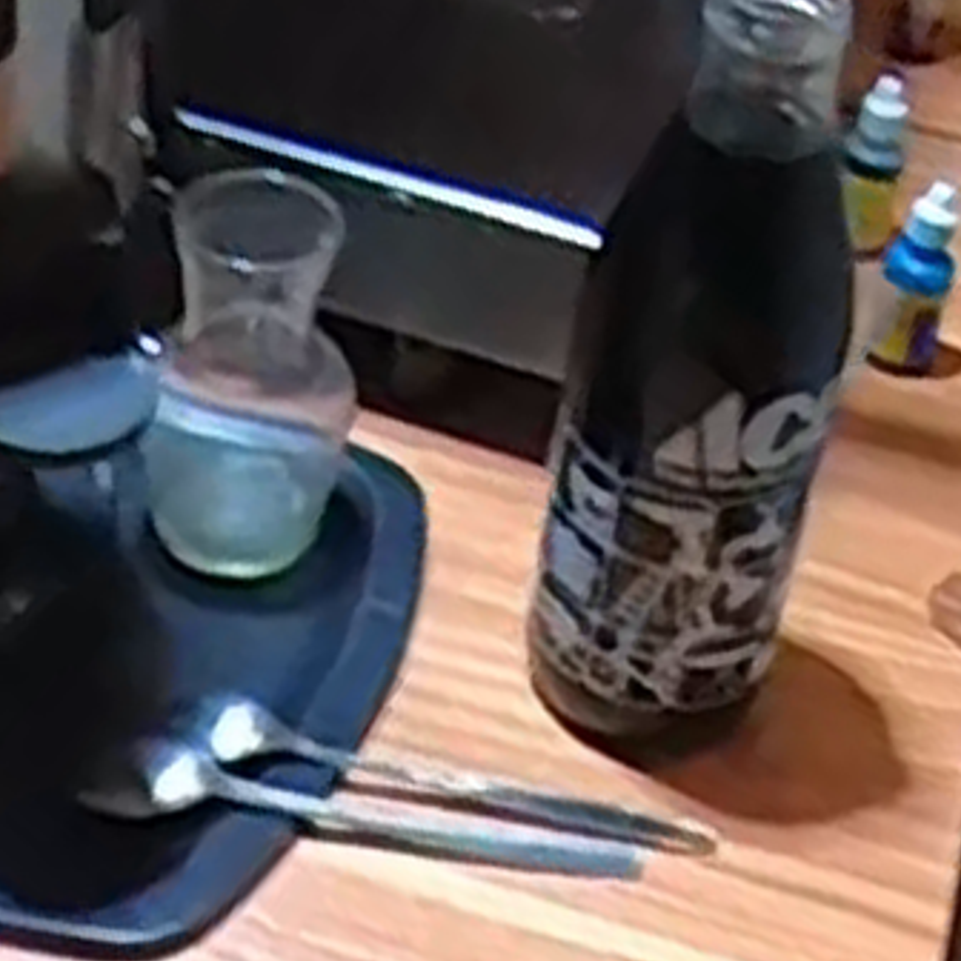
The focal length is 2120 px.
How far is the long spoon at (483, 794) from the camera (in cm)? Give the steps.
Edges: (202, 736), (713, 836)
Real size across the line of sight ≈ 16.5 cm
Apparent size = √((713 − 202)² + (836 − 736)²) = 521 px
Distance = focal length × real size ÷ apparent size = 2120 × 16.5 ÷ 521 = 67.1 cm
